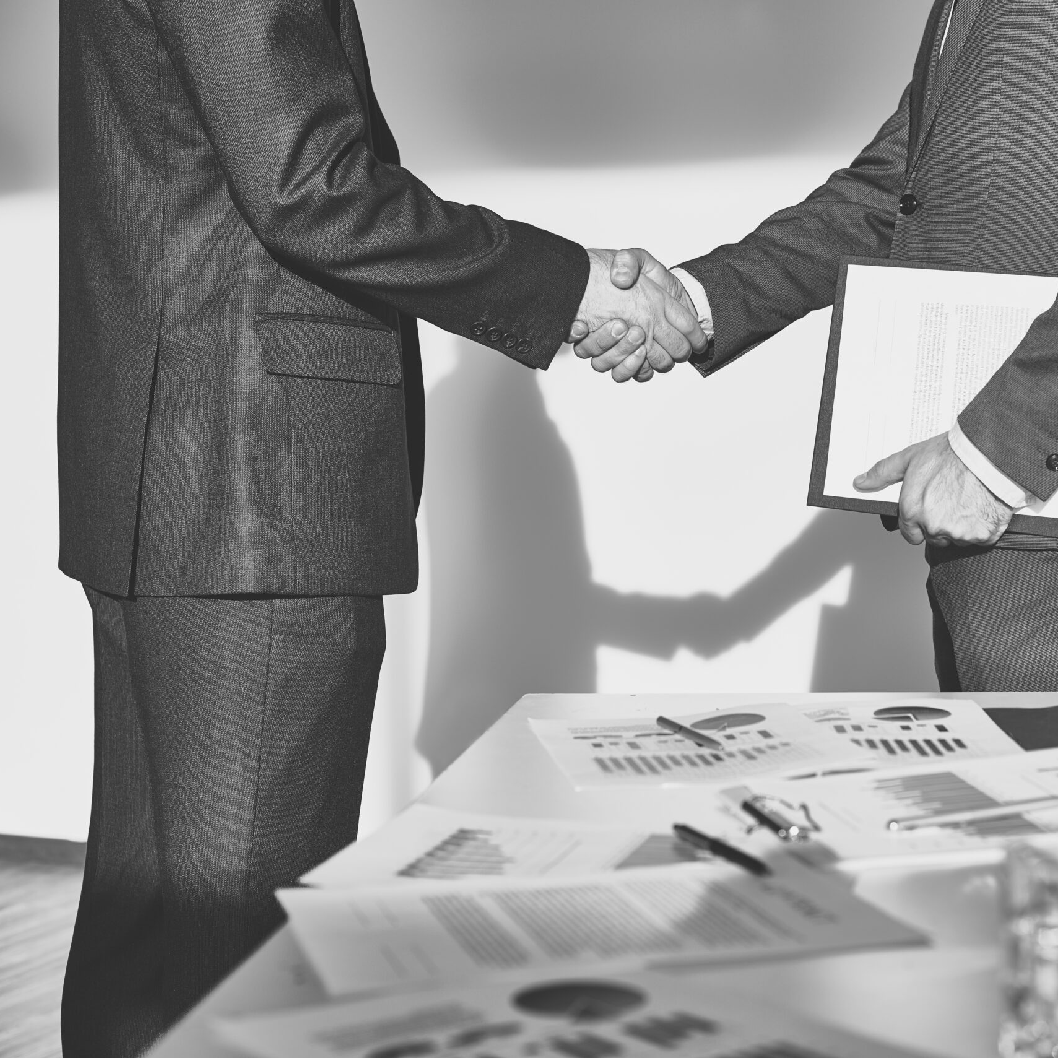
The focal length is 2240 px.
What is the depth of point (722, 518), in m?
3.003
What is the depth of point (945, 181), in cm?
177.8
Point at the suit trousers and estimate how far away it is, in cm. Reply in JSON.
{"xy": [1053, 620], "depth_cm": 174.2}
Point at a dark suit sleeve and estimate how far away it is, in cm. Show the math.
Pixel: (802, 247)
Edges: (691, 358), (907, 146)
Apparent size = √((907 - 691)² + (358 - 146)²) = 303 px
True size ≈ 29.6 cm
Depth = focal length × true size / apparent size = 2240 × 29.6 / 303 = 218.8 cm
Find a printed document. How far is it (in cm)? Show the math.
Pixel: (577, 923)
Edges: (297, 938), (910, 928)
Apparent size = √((910 - 297)² + (938 - 928)²) = 613 px
True size ≈ 29.3 cm
Depth = focal length × true size / apparent size = 2240 × 29.3 / 613 = 107.1 cm
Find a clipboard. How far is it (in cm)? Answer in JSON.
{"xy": [966, 355], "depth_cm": 172.2}
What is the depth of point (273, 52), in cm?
172.0
